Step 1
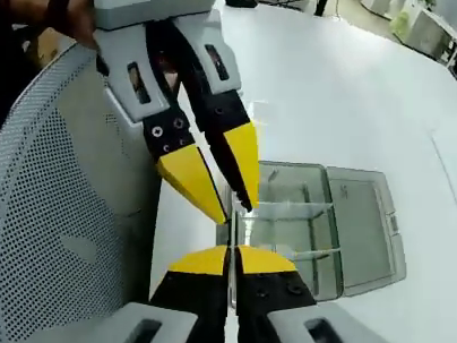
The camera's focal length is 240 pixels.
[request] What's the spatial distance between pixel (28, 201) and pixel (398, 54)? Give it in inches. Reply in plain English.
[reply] Just about 40.9 inches.
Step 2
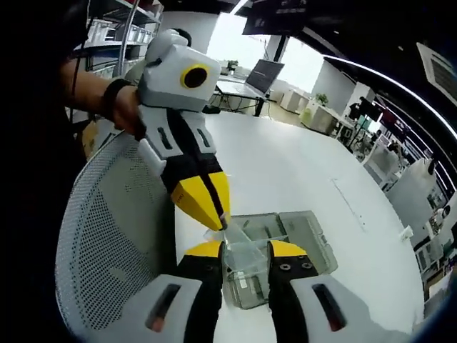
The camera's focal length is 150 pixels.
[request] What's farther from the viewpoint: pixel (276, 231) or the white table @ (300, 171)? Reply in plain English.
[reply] It would be the white table @ (300, 171).
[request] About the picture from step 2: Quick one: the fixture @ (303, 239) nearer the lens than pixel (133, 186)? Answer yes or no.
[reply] no
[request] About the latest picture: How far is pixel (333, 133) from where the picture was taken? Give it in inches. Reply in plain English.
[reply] The depth is 154.1 inches.
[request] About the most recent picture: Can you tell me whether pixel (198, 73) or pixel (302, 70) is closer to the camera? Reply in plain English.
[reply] Going with pixel (198, 73).
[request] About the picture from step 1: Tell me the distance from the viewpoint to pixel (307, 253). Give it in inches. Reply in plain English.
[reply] Roughly 9.6 inches.
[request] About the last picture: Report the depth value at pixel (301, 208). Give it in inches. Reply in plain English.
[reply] That's 15.2 inches.
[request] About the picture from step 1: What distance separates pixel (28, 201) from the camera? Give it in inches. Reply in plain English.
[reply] 6.1 inches from the camera.
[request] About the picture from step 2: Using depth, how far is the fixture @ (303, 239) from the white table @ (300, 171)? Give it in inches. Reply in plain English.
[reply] Estimated: 11.2 inches.
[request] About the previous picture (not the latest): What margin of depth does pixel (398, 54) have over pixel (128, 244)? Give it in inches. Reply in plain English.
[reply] 14.7 inches, approximately.
